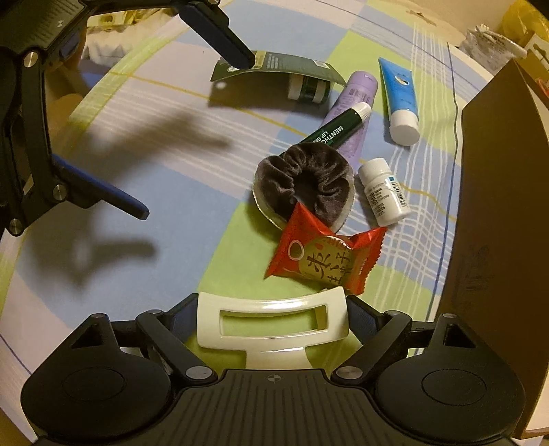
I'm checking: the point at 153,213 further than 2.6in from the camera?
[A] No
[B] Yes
[B] Yes
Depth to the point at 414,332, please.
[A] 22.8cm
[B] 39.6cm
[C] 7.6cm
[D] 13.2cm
[C] 7.6cm
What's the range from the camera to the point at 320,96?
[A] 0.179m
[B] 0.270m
[A] 0.179m
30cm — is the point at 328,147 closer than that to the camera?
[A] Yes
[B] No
[A] Yes
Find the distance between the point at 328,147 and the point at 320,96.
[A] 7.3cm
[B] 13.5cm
[A] 7.3cm
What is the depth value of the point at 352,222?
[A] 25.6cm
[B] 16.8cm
[B] 16.8cm
